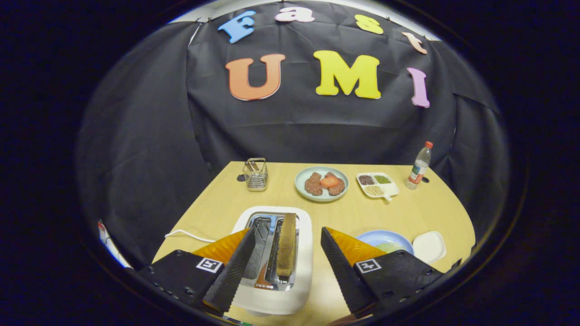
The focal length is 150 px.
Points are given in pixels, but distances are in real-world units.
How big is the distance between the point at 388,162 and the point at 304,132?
1.897 feet

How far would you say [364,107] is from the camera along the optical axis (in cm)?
65.1

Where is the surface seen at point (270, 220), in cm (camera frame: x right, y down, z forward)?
(-3.9, 10.3, 22.5)

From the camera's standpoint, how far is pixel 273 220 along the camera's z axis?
0.225 meters

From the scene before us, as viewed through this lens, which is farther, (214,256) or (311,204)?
(311,204)

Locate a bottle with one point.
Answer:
(419, 165)

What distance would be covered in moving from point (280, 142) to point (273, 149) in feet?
0.193

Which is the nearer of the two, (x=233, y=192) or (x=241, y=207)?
(x=241, y=207)

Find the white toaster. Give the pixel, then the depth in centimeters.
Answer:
[304, 271], 13.0 centimeters

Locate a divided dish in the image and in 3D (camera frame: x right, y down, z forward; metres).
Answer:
[377, 185], at (0.333, 0.086, 0.510)

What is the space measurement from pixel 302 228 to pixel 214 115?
764 millimetres

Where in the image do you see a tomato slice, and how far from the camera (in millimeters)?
(331, 182), 536 millimeters

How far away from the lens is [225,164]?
83.6 cm

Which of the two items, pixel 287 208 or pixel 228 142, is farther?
pixel 228 142

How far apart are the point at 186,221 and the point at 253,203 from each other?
0.889ft

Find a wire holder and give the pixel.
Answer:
[256, 174]

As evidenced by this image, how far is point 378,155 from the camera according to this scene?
2.558 feet

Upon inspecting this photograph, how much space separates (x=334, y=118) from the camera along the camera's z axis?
70.2cm

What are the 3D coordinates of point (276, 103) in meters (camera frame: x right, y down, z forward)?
(-0.091, -0.367, 0.673)

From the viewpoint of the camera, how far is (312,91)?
639 mm

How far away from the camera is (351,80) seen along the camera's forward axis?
583 millimetres

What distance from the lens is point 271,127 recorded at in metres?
0.737

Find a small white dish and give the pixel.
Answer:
(429, 246)
